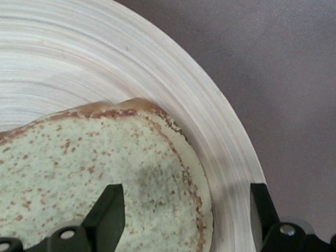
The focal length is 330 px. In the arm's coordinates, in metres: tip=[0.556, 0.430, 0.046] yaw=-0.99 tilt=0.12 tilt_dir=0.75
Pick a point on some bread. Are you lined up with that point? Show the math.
Bread: pixel (61, 177)
Where the gripper would land: (187, 193)
Gap right in the image ≈ -0.067 m
Gap up in the image ≈ 0.007 m
Image right, in the arm's axes = (cos(yaw), sin(yaw)) = (cos(-0.99), sin(-0.99)) = (0.549, -0.836)
Image up, in the arm's axes = (-sin(yaw), cos(yaw)) = (0.836, 0.549)
Move = gap right × image right + gap up × image up = -0.067 × (0.549, -0.836) + 0.007 × (0.836, 0.549) = (-0.031, 0.060) m
Goal = tip + move = (0.556, 0.430) + (-0.031, 0.060) = (0.525, 0.490) m
Distance to move = √((-0.031)² + 0.060²) = 0.068 m
Lined up (within 0.02 m)? 0.068 ≥ 0.02, so no
